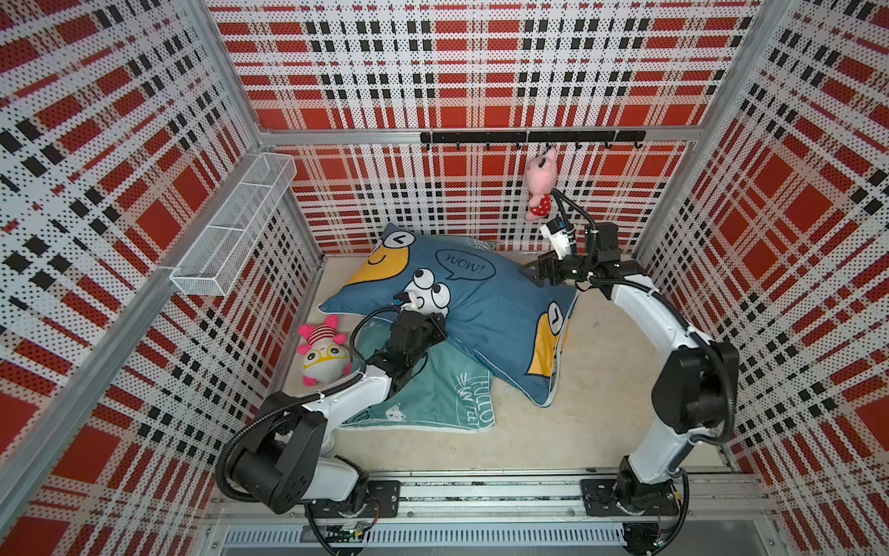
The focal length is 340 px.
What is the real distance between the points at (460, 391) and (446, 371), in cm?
6.3
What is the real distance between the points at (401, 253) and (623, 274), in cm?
56.8
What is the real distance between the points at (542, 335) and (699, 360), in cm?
42.0
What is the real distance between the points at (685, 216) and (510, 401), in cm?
76.5
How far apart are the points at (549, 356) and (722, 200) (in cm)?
59.9
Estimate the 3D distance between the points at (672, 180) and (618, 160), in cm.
19.5
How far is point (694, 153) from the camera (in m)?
0.938
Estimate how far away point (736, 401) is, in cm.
48.8
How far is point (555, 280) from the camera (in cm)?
76.9
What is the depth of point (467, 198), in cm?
111.1
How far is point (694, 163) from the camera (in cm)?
95.7
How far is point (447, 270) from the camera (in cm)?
90.3
